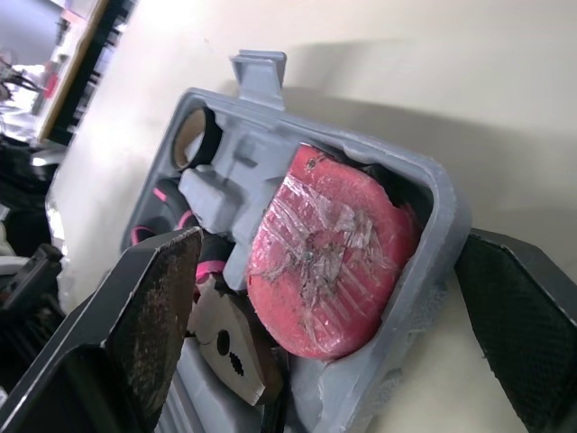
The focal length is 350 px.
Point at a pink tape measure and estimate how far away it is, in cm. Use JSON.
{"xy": [329, 252], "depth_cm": 10.1}
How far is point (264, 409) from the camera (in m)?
0.115
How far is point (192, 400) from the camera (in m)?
0.140
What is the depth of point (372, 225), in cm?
9.2
